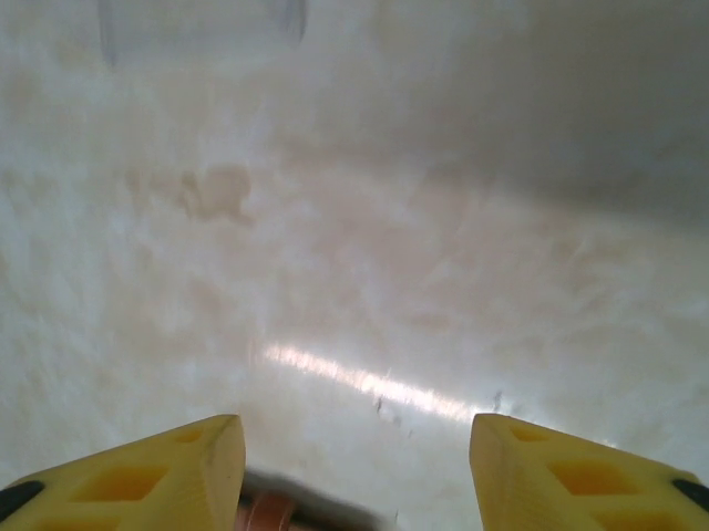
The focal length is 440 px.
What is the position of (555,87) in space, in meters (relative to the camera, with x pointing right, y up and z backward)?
(0.071, 0.064, -0.152)

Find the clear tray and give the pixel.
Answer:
(201, 27)

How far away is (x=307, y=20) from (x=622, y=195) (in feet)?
0.457

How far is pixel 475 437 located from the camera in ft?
0.293

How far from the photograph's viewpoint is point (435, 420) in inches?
7.44

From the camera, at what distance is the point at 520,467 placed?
0.067m

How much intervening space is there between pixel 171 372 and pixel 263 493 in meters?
0.081

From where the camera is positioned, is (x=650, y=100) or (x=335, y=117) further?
(x=335, y=117)

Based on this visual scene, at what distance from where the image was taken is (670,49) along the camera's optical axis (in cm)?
13.9

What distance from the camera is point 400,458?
0.198 metres

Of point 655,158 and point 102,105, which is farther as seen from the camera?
point 102,105

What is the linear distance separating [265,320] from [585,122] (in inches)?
6.17

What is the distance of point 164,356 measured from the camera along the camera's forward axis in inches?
9.35

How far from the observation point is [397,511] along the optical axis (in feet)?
0.667

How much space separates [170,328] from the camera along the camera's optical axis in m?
0.232

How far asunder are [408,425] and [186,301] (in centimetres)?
12.7

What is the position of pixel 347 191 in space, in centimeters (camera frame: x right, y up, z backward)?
(-0.3, 3.3, -18.5)

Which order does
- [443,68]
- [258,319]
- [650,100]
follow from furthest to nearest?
1. [258,319]
2. [443,68]
3. [650,100]
